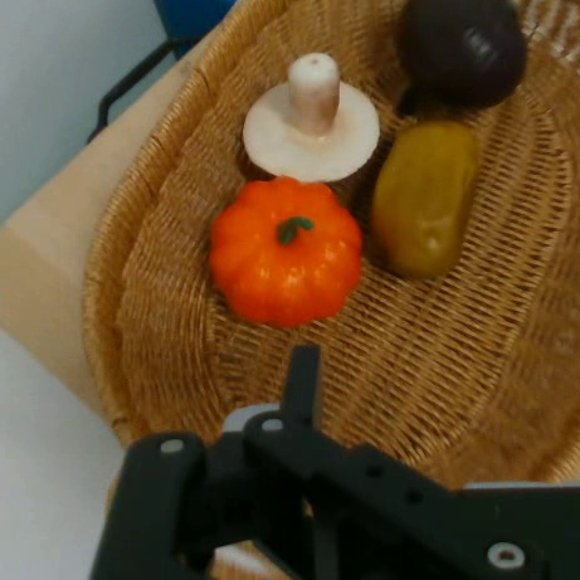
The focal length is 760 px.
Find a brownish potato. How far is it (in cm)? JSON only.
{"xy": [424, 199], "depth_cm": 40.9}
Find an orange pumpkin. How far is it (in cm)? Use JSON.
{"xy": [284, 254], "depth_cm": 39.3}
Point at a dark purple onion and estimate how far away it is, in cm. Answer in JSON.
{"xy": [462, 40], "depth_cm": 42.2}
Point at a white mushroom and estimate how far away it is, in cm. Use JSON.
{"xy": [310, 120], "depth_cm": 42.2}
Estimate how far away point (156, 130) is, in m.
0.402
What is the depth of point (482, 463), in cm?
40.0
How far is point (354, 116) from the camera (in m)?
0.448
